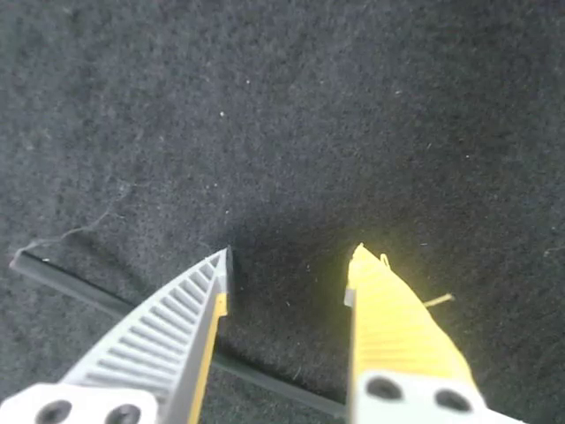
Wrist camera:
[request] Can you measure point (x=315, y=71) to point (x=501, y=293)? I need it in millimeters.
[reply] 103
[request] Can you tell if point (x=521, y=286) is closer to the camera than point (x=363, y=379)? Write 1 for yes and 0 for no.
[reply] 0
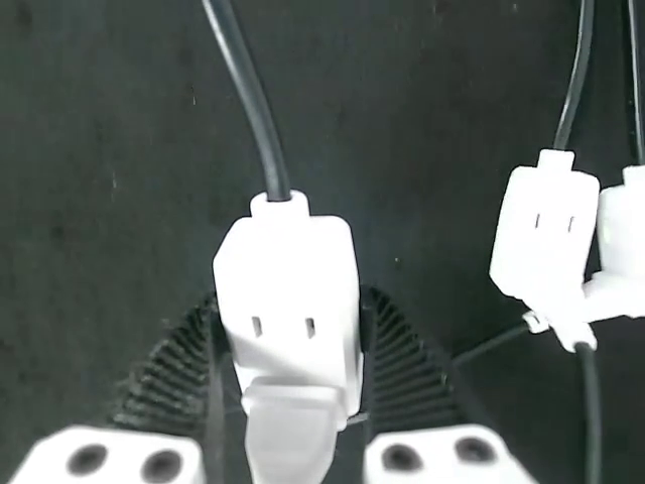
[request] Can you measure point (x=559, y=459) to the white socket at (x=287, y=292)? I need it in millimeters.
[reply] 176
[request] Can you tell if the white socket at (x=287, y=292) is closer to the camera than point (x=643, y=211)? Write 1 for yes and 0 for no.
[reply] 1
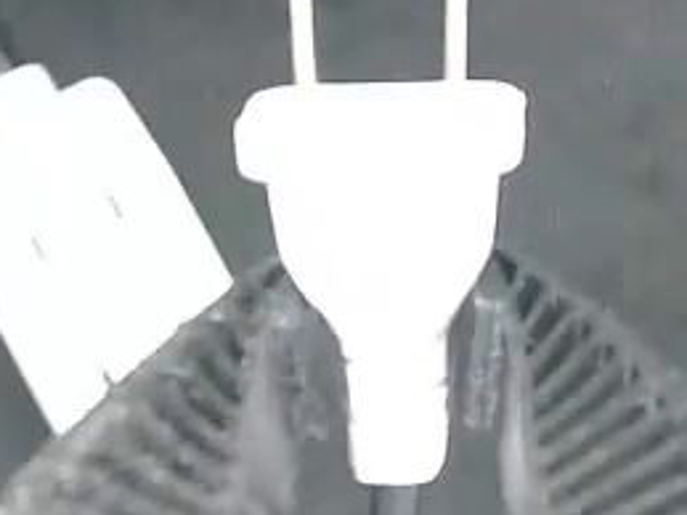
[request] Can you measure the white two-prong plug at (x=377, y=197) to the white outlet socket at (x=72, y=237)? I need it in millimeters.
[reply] 95
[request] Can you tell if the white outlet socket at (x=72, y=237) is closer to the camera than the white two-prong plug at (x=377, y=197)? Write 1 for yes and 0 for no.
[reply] 0
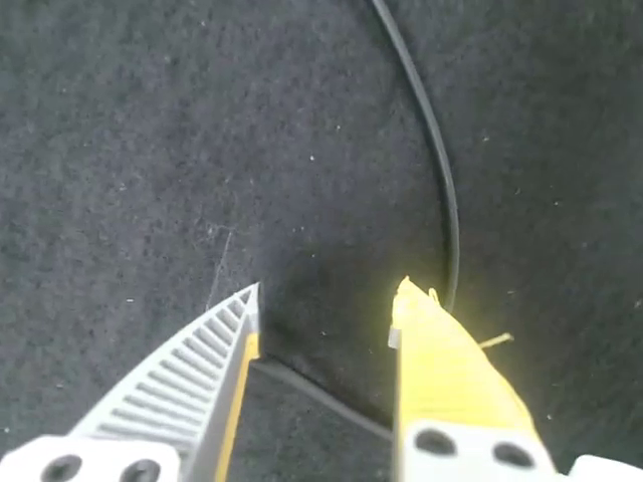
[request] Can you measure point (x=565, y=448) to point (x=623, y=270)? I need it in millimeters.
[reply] 62
